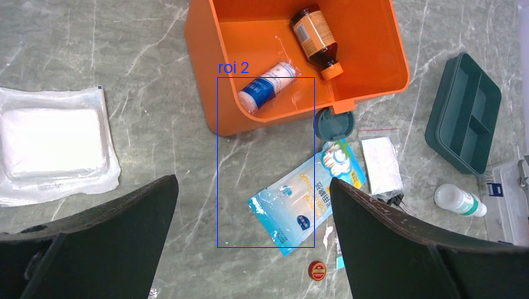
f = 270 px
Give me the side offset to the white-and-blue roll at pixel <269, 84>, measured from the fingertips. Right 1.1 cm
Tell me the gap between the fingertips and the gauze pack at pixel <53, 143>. 22.0 cm
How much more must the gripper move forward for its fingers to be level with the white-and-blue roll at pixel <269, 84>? 19.3 cm
